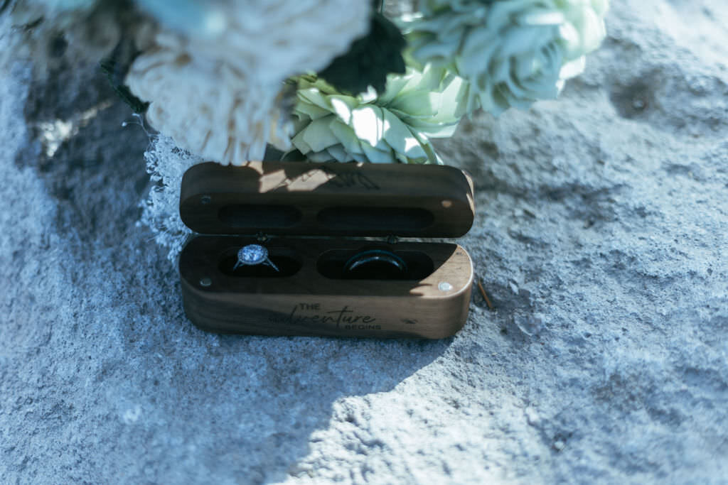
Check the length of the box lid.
Taking its longest dimension, the box lid measures about 4.1 in.
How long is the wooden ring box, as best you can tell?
The span of the wooden ring box along its longest direction is 3.9 in.
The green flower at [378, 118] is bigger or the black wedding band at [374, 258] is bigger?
Comparing the green flower at [378, 118] and the black wedding band at [374, 258], the one that measures more along its longest axis is the green flower.
